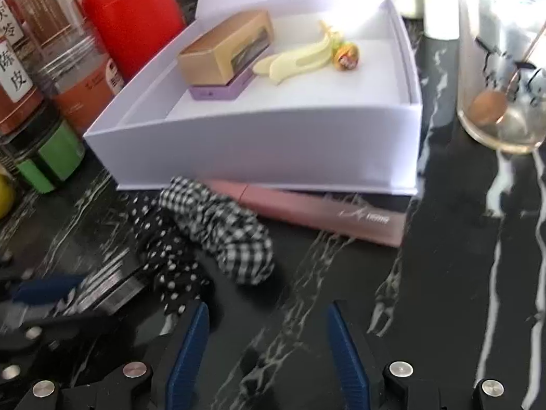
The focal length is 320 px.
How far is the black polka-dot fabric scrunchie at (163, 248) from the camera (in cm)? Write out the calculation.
Physical span ≈ 2.8 cm
Edges: (142, 264), (187, 238)
Apparent span = √((187 − 142)² + (264 − 238)²) = 52 px
Depth = focal length × physical span / apparent span = 320 × 2.8 / 52 = 17.2 cm
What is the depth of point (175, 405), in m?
0.070
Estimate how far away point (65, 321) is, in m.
0.138
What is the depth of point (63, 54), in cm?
22.8
